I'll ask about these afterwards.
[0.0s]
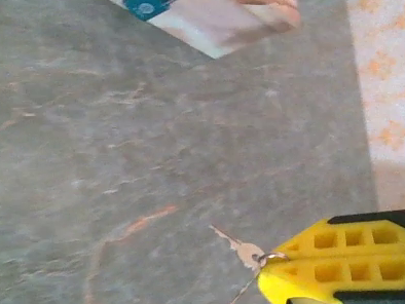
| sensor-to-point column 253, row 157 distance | 41.7 cm. |
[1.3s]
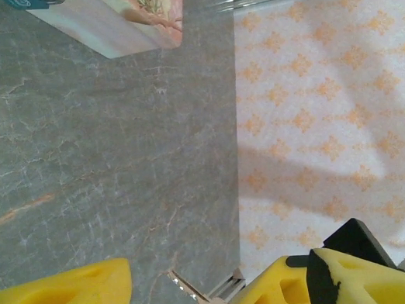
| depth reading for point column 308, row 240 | 70.3 cm. |
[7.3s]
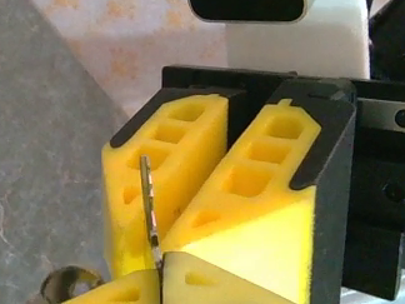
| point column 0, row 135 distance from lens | 51.2 cm. |
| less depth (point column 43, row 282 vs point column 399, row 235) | Point column 399, row 235. |
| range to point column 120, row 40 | 74.7 cm. |
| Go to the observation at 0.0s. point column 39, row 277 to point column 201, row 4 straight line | 22.0 cm. |
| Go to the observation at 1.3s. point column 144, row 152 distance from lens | 38.9 cm. |
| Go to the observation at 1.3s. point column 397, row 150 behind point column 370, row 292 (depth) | 58.2 cm. |
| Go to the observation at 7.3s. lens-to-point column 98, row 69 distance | 77.3 cm. |
